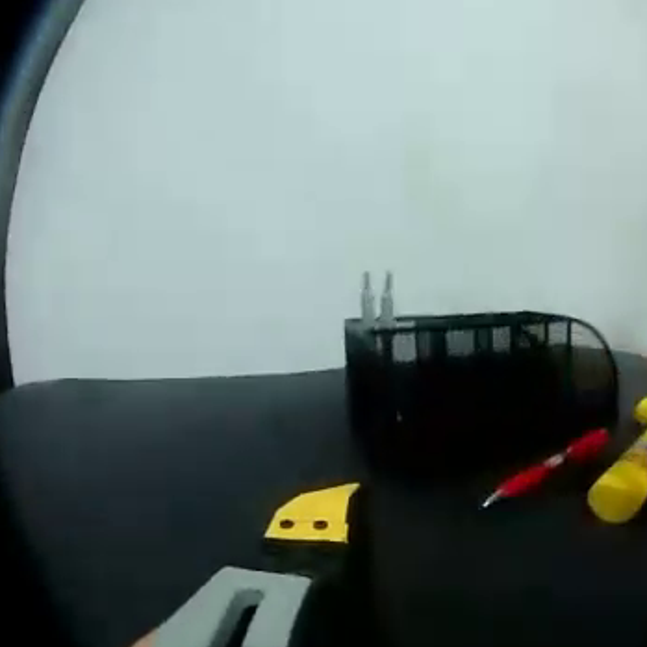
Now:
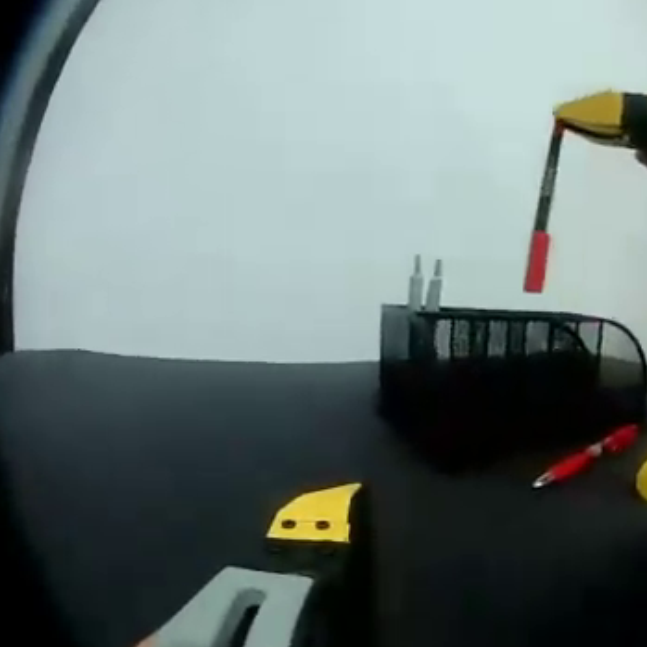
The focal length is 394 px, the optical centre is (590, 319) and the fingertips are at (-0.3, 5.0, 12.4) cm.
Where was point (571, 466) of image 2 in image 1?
[527, 480]
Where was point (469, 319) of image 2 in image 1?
[426, 331]
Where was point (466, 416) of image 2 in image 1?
[431, 426]
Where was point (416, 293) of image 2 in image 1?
[368, 309]
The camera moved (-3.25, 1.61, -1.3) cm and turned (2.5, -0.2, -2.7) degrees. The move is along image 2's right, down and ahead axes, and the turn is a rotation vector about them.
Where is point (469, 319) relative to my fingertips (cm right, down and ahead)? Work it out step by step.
Match in image 1: (426, 331)
Lens distortion: too large to triangulate
Depth by eye ≈ 31.0 cm
Right of the camera ≈ -9.8 cm
Down from the camera ≈ 0.0 cm
From the fingertips = (right, down, depth) - fingertips = (-9.8, 0.0, 31.0) - (-0.3, 5.0, 12.4) = (-9.5, -5.0, 18.6) cm
Would the fingertips close on that exact spot? no
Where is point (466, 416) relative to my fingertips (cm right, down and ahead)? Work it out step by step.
Match in image 1: (431, 426)
Lens distortion: too large to triangulate
Depth by eye ≈ 30.0 cm
Right of the camera ≈ -10.0 cm
Down from the camera ≈ 7.8 cm
From the fingertips = (right, down, depth) - fingertips = (-10.0, 7.8, 30.0) - (-0.3, 5.0, 12.4) = (-9.7, 2.8, 17.6) cm
Would the fingertips close on that exact spot? no
